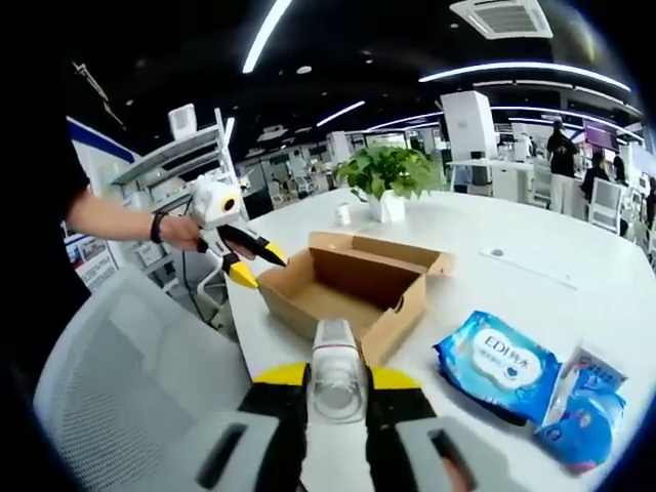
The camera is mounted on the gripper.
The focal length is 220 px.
Q: Find the depth of the potted green plant @ (387, 176). I need it in cm. No need to be exact. Use a full sentence.
A: The depth of the potted green plant @ (387, 176) is 69cm.
Q: Estimate the distance from the camera to the open brown cardboard shoe box @ (343, 283). I need it in cm. No need to be exact. Use a full sentence.
A: From the look of it, the open brown cardboard shoe box @ (343, 283) is 47cm from the camera.
Q: depth from camera for the white round counter @ (511, 283)
I need it in cm. No need to be exact. Use a full sentence.
A: The white round counter @ (511, 283) appears at a camera distance of 34cm.
